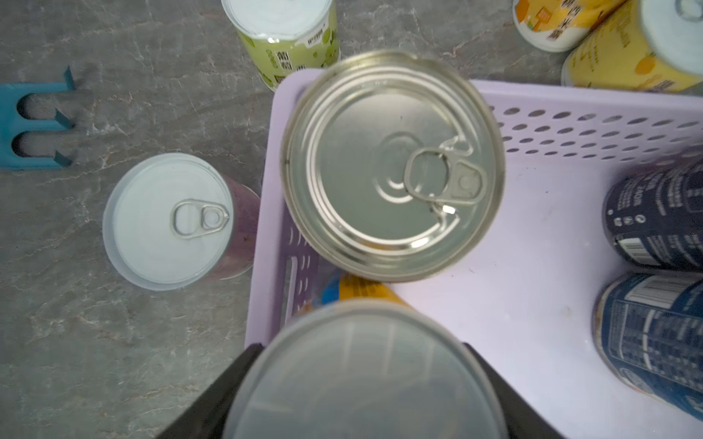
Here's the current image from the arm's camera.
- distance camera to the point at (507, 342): 0.193 meters
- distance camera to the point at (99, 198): 0.208 meters
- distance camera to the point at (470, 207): 0.089 meters
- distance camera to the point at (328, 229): 0.087 meters
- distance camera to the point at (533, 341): 0.193 meters
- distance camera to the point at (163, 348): 0.194 meters
